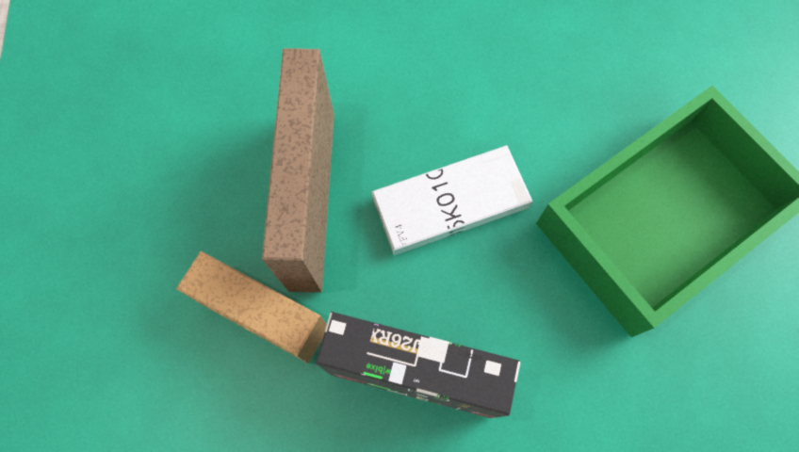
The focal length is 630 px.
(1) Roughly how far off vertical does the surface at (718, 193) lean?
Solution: 90 deg
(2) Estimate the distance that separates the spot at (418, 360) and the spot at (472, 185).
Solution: 98mm
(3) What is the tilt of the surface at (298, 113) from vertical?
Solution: 90 deg
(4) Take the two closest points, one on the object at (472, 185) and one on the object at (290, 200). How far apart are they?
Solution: 21mm
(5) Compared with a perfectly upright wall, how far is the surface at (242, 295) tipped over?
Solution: 90 deg
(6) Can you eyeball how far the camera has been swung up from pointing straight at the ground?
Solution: 18 deg
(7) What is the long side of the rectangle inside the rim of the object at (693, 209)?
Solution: 89mm
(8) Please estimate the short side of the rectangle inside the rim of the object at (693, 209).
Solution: 57mm
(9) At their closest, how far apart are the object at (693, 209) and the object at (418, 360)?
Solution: 57mm
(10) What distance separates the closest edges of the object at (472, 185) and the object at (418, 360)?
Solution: 40mm
